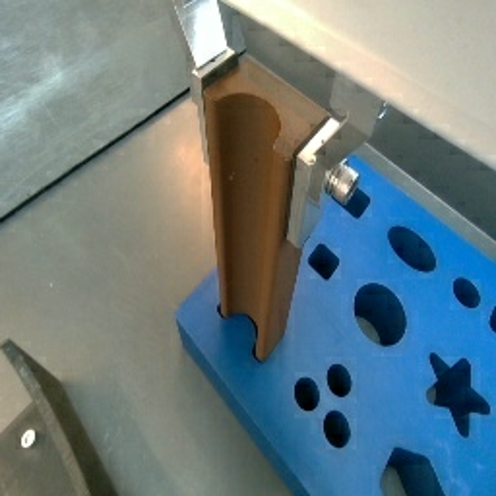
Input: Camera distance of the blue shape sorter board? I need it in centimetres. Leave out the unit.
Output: 23.2
